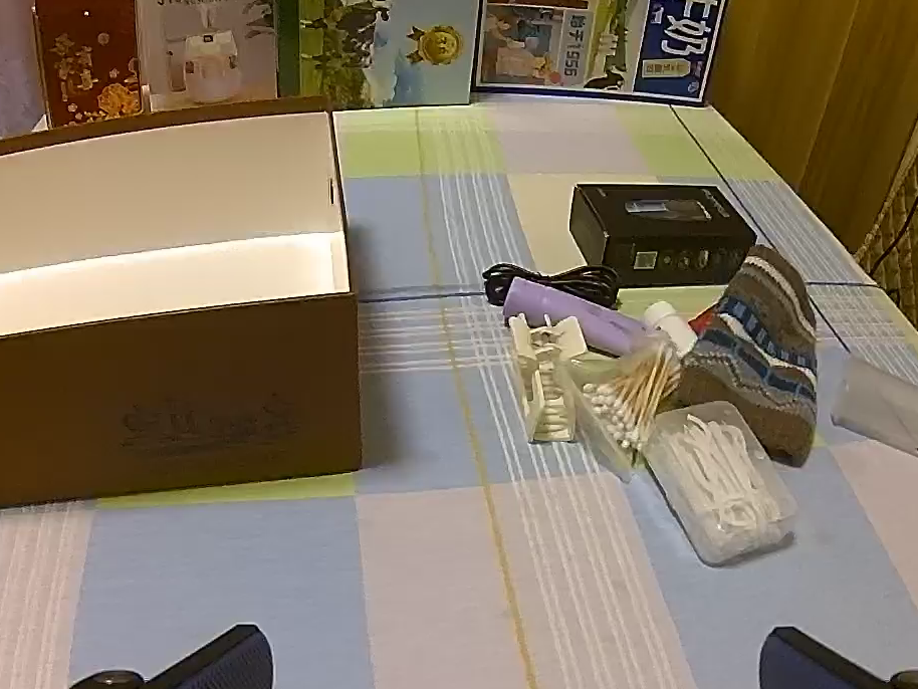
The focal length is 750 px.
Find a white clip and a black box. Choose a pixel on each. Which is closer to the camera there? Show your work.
White clip: pixel (548, 382), depth ≈ 42.3 cm
Black box: pixel (662, 236), depth ≈ 52.4 cm
Comparison: 42.3 < 52.4
Answer: white clip
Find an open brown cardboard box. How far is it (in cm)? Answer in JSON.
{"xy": [64, 407], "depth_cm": 31.4}
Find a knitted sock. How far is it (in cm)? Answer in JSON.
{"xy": [757, 362], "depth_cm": 45.8}
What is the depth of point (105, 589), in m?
0.330
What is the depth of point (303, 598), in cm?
34.4
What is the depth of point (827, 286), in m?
0.588
